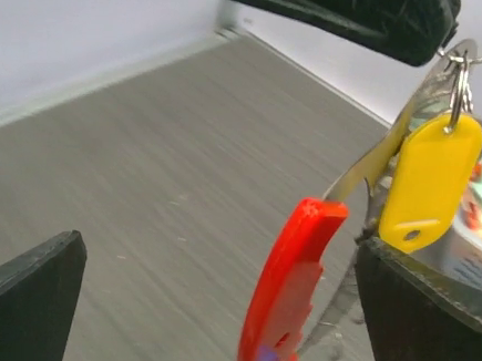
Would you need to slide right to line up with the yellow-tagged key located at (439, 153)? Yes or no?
Yes.
